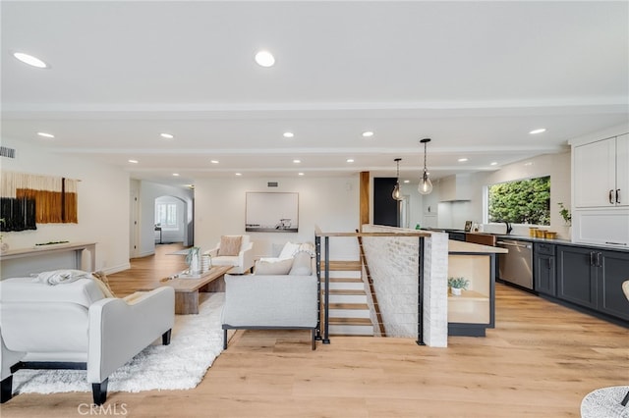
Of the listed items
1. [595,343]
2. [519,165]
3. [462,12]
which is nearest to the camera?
[462,12]

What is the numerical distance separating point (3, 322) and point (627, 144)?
6.50 metres

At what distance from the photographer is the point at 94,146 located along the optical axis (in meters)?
4.29

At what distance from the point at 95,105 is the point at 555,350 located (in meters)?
5.53

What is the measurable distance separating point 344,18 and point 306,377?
8.70 feet

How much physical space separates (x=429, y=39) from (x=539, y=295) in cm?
475

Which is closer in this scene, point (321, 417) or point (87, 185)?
point (321, 417)

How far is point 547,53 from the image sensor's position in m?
1.81

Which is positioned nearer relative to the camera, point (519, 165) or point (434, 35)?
point (434, 35)

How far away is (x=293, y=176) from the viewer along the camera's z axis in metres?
7.37

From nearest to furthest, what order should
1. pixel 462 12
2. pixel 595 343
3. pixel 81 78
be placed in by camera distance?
pixel 462 12 → pixel 81 78 → pixel 595 343

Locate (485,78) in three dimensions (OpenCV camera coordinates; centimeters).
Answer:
(149, -115, 213)

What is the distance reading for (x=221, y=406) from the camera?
5.69 ft

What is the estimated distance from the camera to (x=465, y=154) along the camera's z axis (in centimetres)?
448

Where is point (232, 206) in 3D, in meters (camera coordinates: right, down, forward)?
(-2.60, -0.08, 7.74)

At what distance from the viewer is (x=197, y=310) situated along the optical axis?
3344 mm

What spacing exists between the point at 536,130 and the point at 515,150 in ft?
3.13

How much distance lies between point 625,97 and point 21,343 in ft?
18.6

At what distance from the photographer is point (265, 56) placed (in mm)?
1844

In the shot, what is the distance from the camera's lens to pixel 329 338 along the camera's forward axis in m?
2.67

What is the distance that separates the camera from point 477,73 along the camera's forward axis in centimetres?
206

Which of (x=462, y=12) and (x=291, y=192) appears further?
(x=291, y=192)

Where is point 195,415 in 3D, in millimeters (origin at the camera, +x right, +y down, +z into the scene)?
(-809, 1402, 1655)
